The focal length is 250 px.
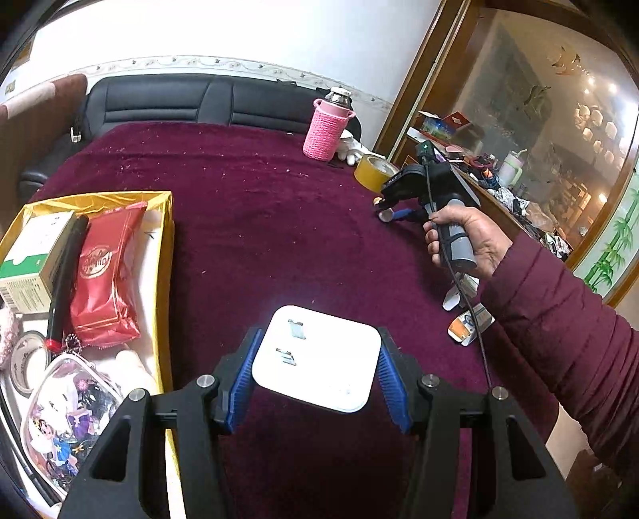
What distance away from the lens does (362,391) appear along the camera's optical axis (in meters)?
0.09

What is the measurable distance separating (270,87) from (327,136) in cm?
108.7

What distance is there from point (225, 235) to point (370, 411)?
23.7cm

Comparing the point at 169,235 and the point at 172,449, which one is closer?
the point at 172,449

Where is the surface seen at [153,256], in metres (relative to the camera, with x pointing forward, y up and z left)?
(0.205, 0.012, 0.164)

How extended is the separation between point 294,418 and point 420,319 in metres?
0.19

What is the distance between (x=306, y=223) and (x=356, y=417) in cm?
25.5

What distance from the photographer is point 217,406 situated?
0.07 m

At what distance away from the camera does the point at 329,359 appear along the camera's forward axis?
3.82 inches

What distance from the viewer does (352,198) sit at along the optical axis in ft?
1.50

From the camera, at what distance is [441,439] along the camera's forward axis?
51 millimetres

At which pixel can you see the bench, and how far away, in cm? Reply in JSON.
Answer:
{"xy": [279, 223], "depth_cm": 32.1}

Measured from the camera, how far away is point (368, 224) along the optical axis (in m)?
0.40

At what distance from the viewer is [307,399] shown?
0.09 metres

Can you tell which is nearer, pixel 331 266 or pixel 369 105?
pixel 331 266

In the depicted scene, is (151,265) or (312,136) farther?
(312,136)

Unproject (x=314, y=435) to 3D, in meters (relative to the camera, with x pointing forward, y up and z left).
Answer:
(0.152, -0.123, 0.003)

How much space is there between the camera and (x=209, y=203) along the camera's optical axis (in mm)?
301
